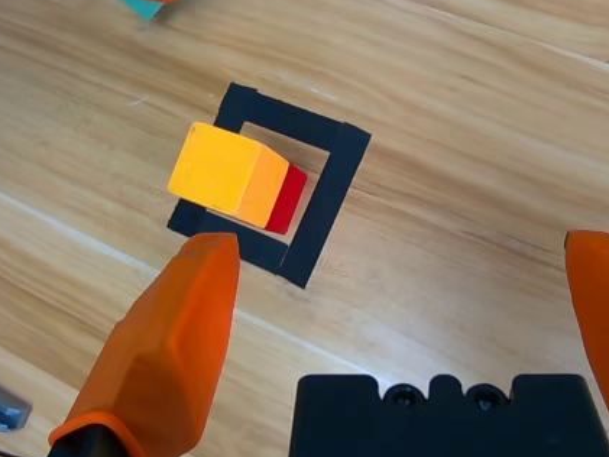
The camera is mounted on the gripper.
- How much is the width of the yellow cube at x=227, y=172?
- Just about 0.052 metres.
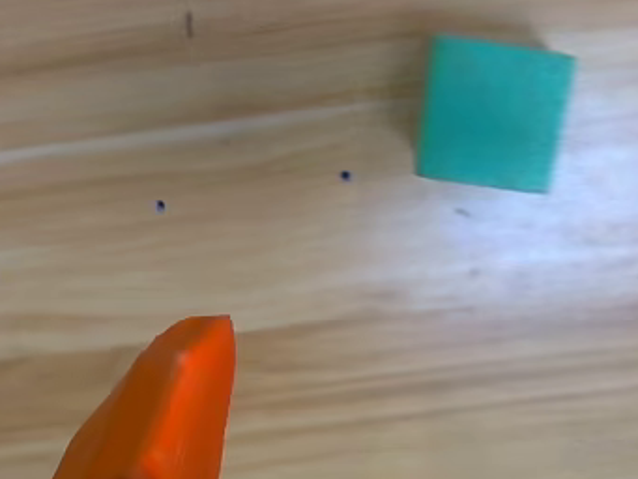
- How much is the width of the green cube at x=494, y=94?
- Just about 0.040 metres.
